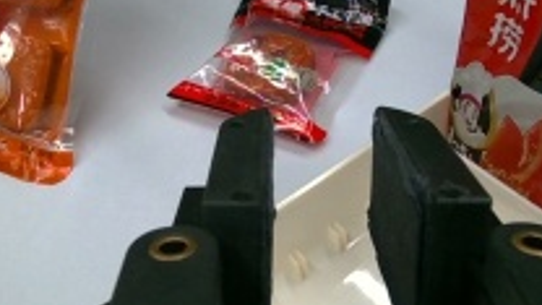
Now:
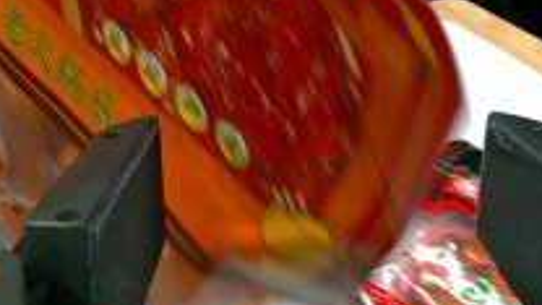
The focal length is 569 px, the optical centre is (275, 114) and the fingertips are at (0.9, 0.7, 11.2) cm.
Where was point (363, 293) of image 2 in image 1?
[185, 92]
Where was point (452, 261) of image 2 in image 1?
[254, 52]
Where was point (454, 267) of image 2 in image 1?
[257, 55]
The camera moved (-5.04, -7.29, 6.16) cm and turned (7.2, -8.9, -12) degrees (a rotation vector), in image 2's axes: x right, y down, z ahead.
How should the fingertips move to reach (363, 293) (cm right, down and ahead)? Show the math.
Same point in image 1: (185, 92)
Lens distortion: small
Corrected for the turn = (185, 92) rotated by (-7.2, 8.9, 12) degrees = (273, 154)
Disparity in y = 154 - 293 = -139 px
Pixels from centre = 154 - 114 = 40 px
Depth = (focal length * move down - pixels from centre * move ahead) / disparity = (569 * (-7.29) - 40 * 6.16) / (-139) = (-4148.01 - 246.4) / (-139) = -4394.41 / (-139) = 31.6 cm
Right of the camera = (x - centre x) * depth / focal length = (363 - 275) * 31.6 / 569 = 4.9 cm
Down from the camera = (y - centre y) * depth / focal length = (293 - 114) * 31.6 / 569 = 9.9 cm
From the fingertips = (right, down, depth) - fingertips = (4.9, 9.9, 31.6) - (0.9, 0.7, 11.2) = (4.0, 9.2, 20.4) cm
Between the fingers? no
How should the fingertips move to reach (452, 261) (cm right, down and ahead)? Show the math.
Same point in image 1: (254, 52)
Lens distortion: small
Corrected for the turn = (254, 52) rotated by (-7.2, 8.9, 12) degrees = (348, 129)
Disparity in y = 129 - 261 = -132 px
Pixels from centre = 129 - 114 = 15 px
Depth = (focal length * move down - pixels from centre * move ahead) / disparity = (569 * (-7.29) - 15 * 6.16) / (-132) = (-4148.01 - 92.4) / (-132) = -4240.41 / (-132) = 32.1 cm
Right of the camera ≈ 10.1 cm
Down from the camera ≈ 8.4 cm
From the fingertips = (right, down, depth) - fingertips = (10.1, 8.4, 32.1) - (0.9, 0.7, 11.2) = (9.2, 7.7, 20.9) cm
Between the fingers? no
